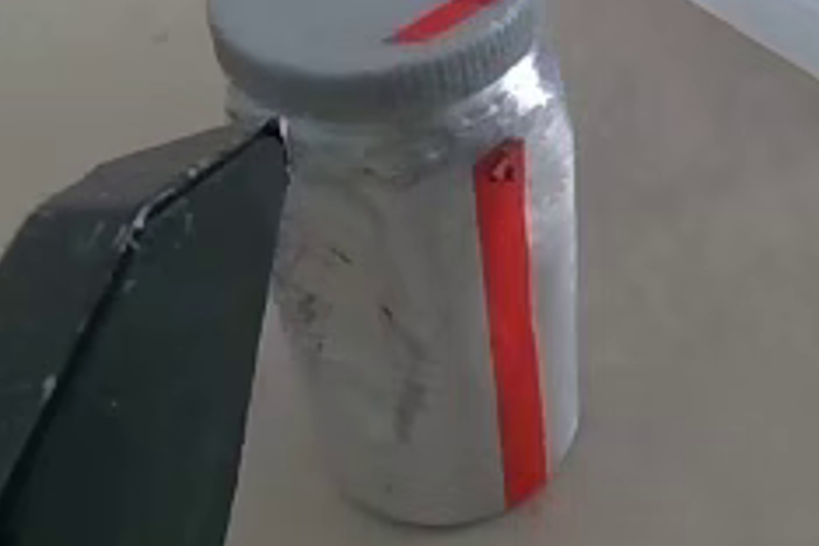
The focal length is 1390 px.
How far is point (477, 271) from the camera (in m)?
0.213
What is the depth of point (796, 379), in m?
0.272
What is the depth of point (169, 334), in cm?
7.8
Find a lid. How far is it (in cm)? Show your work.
Pixel: (379, 1)
Opposite edges: (211, 5), (540, 5)
Apparent size = 540 - 211 = 329 px
Real size ≈ 4.6 cm
Depth = focal length · real size / apparent size = 1390 · 4.6 / 329 = 19.4 cm
